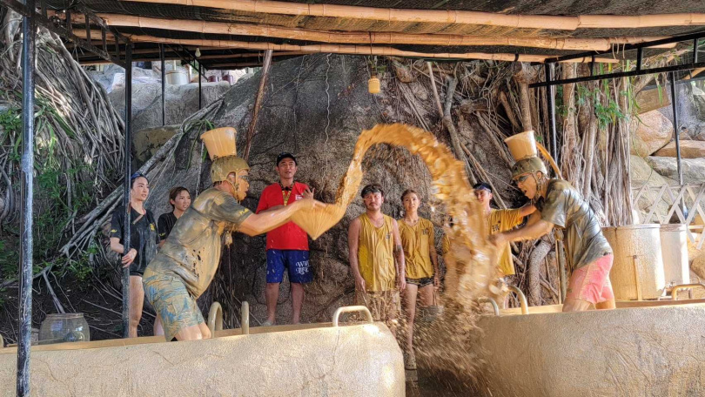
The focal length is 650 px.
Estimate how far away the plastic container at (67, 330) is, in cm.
446.9
